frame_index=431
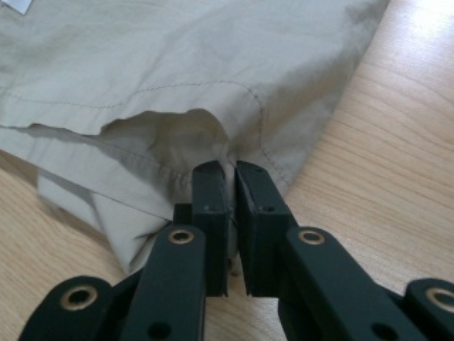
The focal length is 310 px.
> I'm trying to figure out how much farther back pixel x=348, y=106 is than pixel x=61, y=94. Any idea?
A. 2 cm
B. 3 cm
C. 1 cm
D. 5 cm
B
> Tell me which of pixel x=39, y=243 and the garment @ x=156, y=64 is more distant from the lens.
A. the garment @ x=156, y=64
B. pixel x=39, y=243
A
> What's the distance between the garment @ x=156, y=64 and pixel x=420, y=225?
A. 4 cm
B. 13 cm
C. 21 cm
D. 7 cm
B
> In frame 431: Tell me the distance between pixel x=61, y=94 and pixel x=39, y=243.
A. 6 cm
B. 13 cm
A
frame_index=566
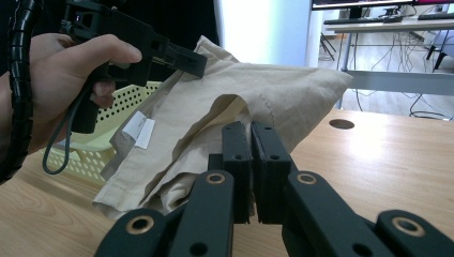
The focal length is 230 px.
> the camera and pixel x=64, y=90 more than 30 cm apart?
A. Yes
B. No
B
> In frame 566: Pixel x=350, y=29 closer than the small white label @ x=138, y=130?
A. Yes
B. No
B
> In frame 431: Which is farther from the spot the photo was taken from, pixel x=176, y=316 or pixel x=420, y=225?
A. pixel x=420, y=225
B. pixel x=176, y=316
A
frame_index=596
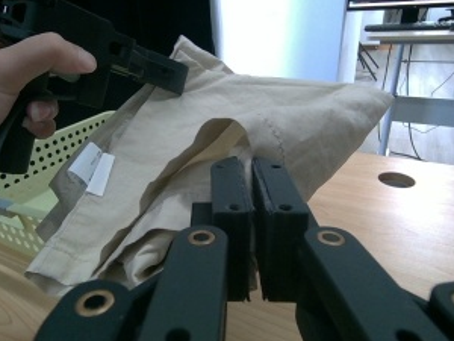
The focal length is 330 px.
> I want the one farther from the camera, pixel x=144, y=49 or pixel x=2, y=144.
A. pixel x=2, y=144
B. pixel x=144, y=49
B
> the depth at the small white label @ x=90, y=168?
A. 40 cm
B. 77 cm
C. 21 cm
C
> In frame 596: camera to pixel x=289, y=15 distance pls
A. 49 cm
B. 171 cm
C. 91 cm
B
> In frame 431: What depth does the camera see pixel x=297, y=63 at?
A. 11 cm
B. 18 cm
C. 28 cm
A
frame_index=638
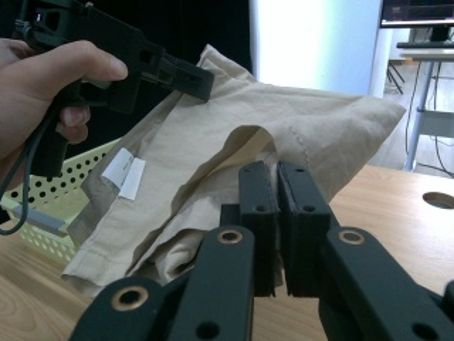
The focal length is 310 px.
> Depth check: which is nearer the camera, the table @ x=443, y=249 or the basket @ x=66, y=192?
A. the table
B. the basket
A
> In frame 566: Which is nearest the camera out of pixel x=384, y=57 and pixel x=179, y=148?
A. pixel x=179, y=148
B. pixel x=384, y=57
A
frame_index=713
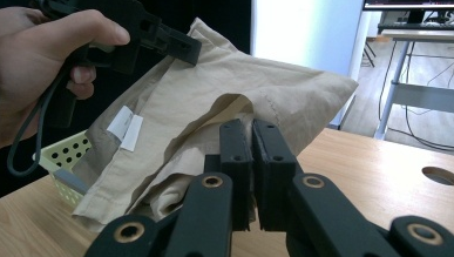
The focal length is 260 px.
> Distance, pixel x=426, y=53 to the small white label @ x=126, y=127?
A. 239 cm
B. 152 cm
A
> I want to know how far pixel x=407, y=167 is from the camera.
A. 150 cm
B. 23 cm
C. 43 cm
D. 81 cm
C
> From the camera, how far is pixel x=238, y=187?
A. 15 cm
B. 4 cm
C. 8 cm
C
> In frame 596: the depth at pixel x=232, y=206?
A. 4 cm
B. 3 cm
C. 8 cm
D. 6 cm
C
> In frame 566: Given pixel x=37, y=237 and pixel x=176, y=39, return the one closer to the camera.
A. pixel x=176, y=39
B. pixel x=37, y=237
B
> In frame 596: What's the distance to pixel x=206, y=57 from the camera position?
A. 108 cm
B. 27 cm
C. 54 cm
B
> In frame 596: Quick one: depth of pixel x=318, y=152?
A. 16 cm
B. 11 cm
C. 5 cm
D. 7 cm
A
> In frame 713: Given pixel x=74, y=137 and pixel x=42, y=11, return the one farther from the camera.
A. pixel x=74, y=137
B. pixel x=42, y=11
A
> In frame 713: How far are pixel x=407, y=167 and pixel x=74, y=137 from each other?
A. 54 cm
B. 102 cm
A
